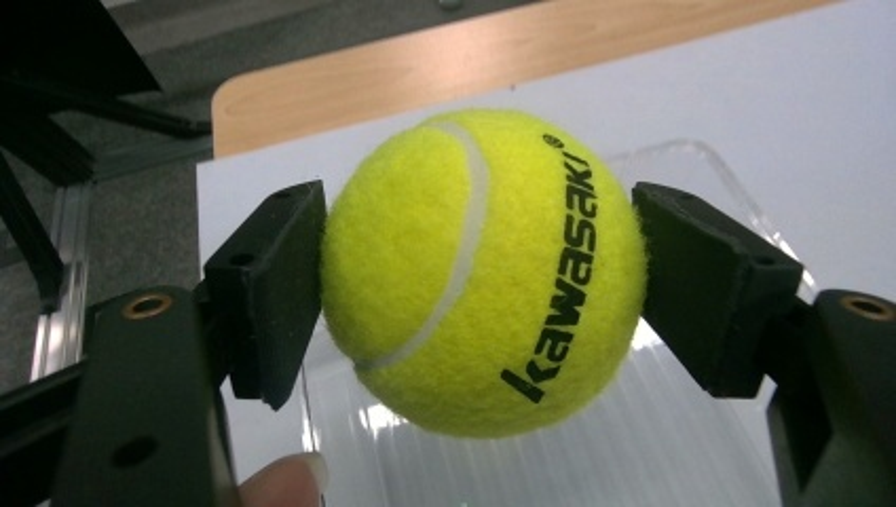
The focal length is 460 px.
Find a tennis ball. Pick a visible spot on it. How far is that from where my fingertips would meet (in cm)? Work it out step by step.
Where the fingertips would meet: at (468, 233), depth ≈ 10.8 cm
Tennis ball: at (482, 279), depth ≈ 8.1 cm
Ahead = object depth - fingertip depth = 8.1 - 10.8 = -2.7 cm
Right of the fingertips ≈ 0.1 cm
Down from the fingertips ≈ 0.9 cm
Straight-line distance = √(ahead² + right² + down²) = √((-2.7)² + 0.1² + 0.9²) = 2.8 cm
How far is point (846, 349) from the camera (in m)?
0.063
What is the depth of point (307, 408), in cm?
20.3
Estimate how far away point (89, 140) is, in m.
1.243
